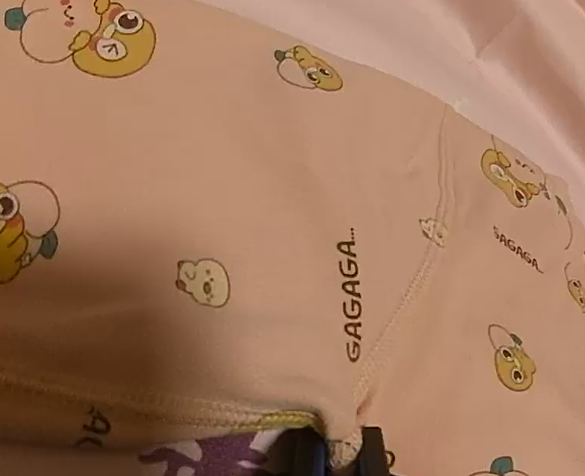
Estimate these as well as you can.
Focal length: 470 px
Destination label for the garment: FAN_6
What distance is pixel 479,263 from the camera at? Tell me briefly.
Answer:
Around 159 millimeters.
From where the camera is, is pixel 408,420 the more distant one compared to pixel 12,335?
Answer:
Yes
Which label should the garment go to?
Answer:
The garment should go to FAN_6.
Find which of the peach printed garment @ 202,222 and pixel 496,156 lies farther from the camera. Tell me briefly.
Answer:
Farther: pixel 496,156
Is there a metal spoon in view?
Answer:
No, there isn't.
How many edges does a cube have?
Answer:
A cube has twelve edges.
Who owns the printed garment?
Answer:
I can't tell from the photo who owns it.
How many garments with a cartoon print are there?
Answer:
Just one.
